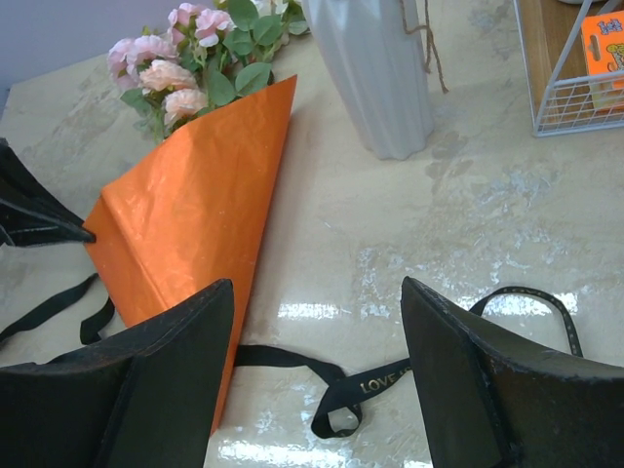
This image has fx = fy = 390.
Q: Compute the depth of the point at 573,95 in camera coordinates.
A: 0.335m
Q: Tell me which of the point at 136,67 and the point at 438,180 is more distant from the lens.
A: the point at 136,67
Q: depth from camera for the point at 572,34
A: 0.259m
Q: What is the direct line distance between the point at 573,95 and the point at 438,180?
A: 0.138m
